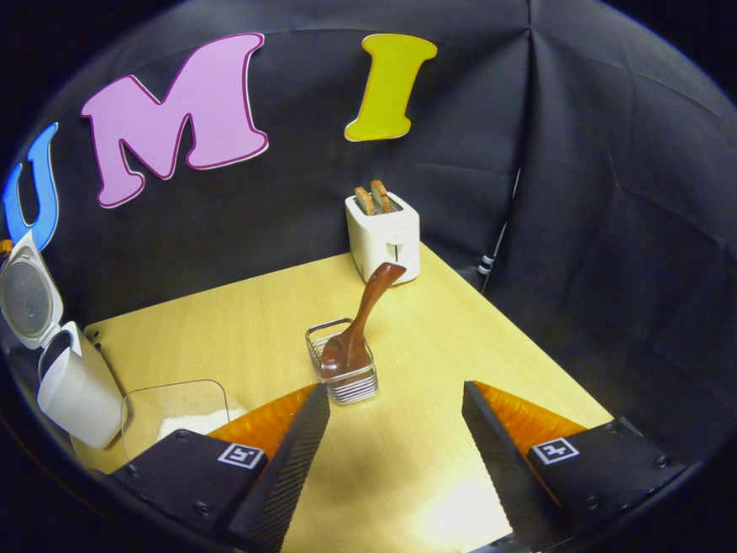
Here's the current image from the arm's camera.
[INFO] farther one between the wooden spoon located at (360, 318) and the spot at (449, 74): The spot at (449, 74).
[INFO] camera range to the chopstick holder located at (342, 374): 0.308 m.
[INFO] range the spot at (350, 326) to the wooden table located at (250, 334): 0.269 m.
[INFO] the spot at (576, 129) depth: 0.375 m.
